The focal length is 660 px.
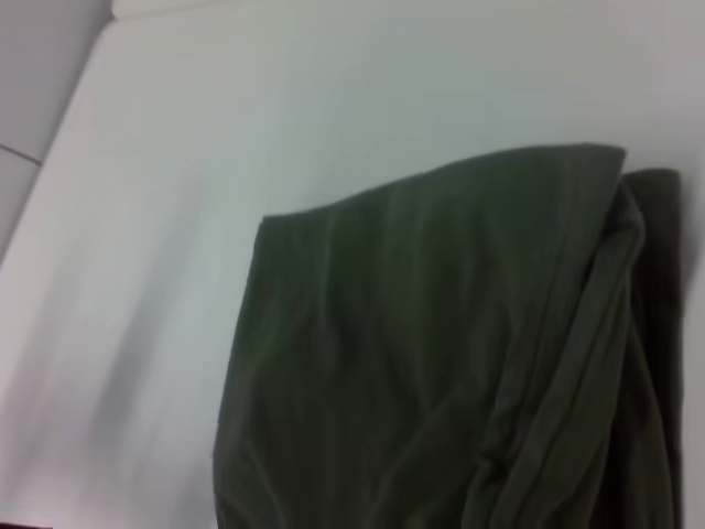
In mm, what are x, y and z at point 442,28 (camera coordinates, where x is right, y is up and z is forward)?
(52, 150, 423)

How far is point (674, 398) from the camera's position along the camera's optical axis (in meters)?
0.27

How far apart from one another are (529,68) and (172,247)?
31.4 centimetres

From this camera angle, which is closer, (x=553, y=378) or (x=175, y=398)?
(x=553, y=378)

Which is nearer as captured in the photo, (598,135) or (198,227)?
(598,135)

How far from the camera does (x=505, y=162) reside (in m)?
0.31

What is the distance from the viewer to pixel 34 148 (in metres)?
0.76

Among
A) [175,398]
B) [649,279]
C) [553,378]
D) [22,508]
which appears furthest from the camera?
[22,508]

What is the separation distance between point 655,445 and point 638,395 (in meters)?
0.02

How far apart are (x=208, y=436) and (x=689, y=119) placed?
34.4cm

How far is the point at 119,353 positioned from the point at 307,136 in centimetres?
23.9

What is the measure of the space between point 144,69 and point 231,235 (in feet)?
0.86

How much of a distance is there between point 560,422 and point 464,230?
0.11 meters

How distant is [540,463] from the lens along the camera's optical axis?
0.783 ft

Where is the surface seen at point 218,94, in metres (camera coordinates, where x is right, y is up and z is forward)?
(-0.118, 0.145, 0.564)

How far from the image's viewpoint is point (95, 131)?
687 mm

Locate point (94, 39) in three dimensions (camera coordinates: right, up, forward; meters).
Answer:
(-0.299, 0.256, 0.760)

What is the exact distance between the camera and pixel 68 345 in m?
0.60

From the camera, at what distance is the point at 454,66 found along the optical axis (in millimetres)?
407

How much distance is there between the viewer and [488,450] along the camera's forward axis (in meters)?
0.26

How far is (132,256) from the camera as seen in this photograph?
0.58 metres

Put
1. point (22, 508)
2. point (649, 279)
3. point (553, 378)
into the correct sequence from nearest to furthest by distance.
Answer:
point (553, 378)
point (649, 279)
point (22, 508)

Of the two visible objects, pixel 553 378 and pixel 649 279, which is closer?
pixel 553 378
